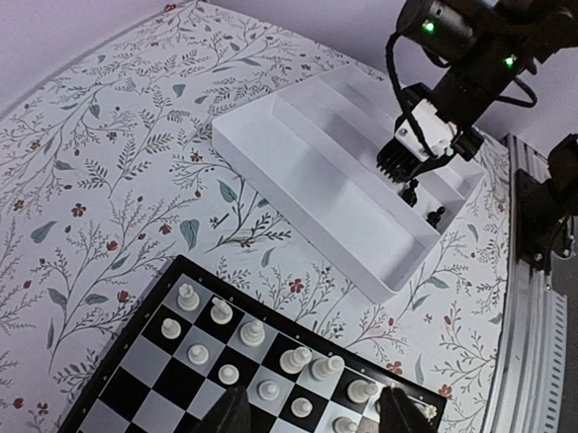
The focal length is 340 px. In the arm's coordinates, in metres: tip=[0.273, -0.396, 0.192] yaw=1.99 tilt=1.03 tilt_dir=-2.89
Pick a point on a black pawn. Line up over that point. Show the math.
Black pawn: at (408, 195)
Going straight down, the gripper lands at: (257, 412)
Gap right in the image ≈ 0.161 m
Gap up in the image ≈ 0.240 m
Image right, in the arm's axes = (cos(yaw), sin(yaw)) = (cos(1.99), sin(1.99)) = (-0.407, 0.913)
Image up, in the arm's axes = (-sin(yaw), cos(yaw)) = (-0.913, -0.407)
Move = gap right × image right + gap up × image up = 0.161 × (-0.407, 0.913) + 0.240 × (-0.913, -0.407) = (-0.285, 0.049) m
Target = tip + move = (0.273, -0.396) + (-0.285, 0.049) = (-0.012, -0.347) m
Length of the move = √((-0.285)² + 0.049²) = 0.289 m
Already lined up (within 0.02 m)? 0.289 ≥ 0.02, so no
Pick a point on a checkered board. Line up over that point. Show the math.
Checkered board: at (145, 397)
Going straight down, the gripper lands at: (257, 412)
Gap right in the image ≈ -0.087 m
Gap up in the image ≈ 0.002 m
Image right, in the arm's axes = (cos(yaw), sin(yaw)) = (cos(1.99), sin(1.99)) = (-0.407, 0.913)
Image up, in the arm's axes = (-sin(yaw), cos(yaw)) = (-0.913, -0.407)
Move = gap right × image right + gap up × image up = -0.087 × (-0.407, 0.913) + 0.002 × (-0.913, -0.407) = (0.034, -0.080) m
Target = tip + move = (0.273, -0.396) + (0.034, -0.080) = (0.307, -0.476) m
Length of the move = √(0.034² + (-0.080)²) = 0.087 m
Already lined up (within 0.02 m)? 0.087 ≥ 0.02, so no
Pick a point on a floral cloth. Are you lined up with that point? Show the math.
Floral cloth: at (115, 182)
Going straight down, the gripper lands at: (257, 412)
Gap right in the image ≈ -0.170 m
Gap up in the image ≈ 0.206 m
Image right, in the arm's axes = (cos(yaw), sin(yaw)) = (cos(1.99), sin(1.99)) = (-0.407, 0.913)
Image up, in the arm's axes = (-sin(yaw), cos(yaw)) = (-0.913, -0.407)
Move = gap right × image right + gap up × image up = -0.170 × (-0.407, 0.913) + 0.206 × (-0.913, -0.407) = (-0.119, -0.239) m
Target = tip + move = (0.273, -0.396) + (-0.119, -0.239) = (0.154, -0.635) m
Length of the move = √((-0.119)² + (-0.239)²) = 0.267 m
Lined up (within 0.02 m)? 0.267 ≥ 0.02, so no
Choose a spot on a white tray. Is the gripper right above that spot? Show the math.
White tray: at (304, 143)
Going straight down, the gripper lands at: (257, 412)
Gap right in the image ≈ 0.035 m
Gap up in the image ≈ 0.302 m
Image right, in the arm's axes = (cos(yaw), sin(yaw)) = (cos(1.99), sin(1.99)) = (-0.407, 0.913)
Image up, in the arm's axes = (-sin(yaw), cos(yaw)) = (-0.913, -0.407)
Move = gap right × image right + gap up × image up = 0.035 × (-0.407, 0.913) + 0.302 × (-0.913, -0.407) = (-0.290, -0.091) m
Target = tip + move = (0.273, -0.396) + (-0.290, -0.091) = (-0.017, -0.487) m
Length of the move = √((-0.290)² + (-0.091)²) = 0.304 m
Lined up (within 0.02 m)? 0.304 ≥ 0.02, so no
